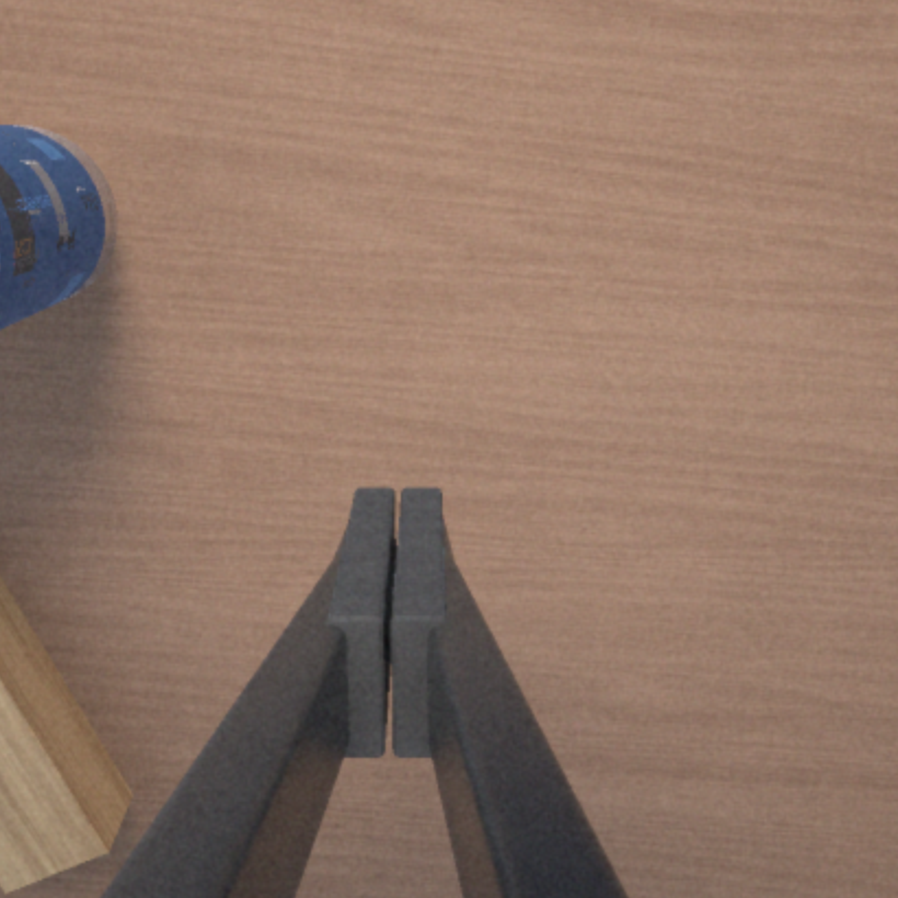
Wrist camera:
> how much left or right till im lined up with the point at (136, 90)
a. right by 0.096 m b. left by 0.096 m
b. left by 0.096 m
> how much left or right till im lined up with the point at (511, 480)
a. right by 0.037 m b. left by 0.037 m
a. right by 0.037 m
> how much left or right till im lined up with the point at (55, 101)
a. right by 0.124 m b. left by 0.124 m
b. left by 0.124 m
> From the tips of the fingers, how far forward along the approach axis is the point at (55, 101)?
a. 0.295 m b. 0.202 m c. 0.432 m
b. 0.202 m
